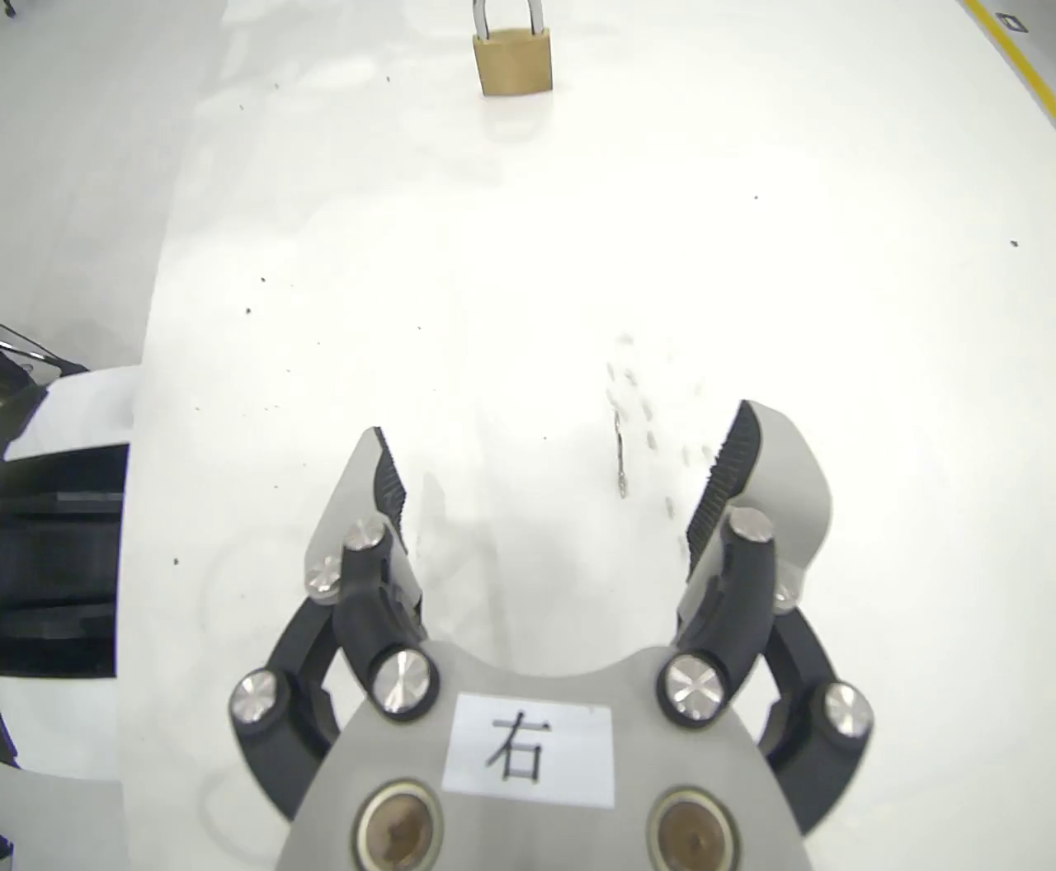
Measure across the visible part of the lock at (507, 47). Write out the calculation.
Actual span ≈ 4.4 cm
Edges: (473, 49), (550, 45)
Span in the image = sqrt((550 - 473)^2 + (49 - 45)^2) = 77 px
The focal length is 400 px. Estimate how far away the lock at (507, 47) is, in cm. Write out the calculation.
Distance from the camera = focal length * actual span / span in the image = 400 * 4.4 / 77 = 22.9 cm
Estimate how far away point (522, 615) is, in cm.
16.0
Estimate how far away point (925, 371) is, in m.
0.173
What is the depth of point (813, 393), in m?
0.174
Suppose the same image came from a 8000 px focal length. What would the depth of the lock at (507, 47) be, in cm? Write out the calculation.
Distance from the camera = focal length * actual span / span in the image = 8000 * 4.4 / 77 = 457.1 cm
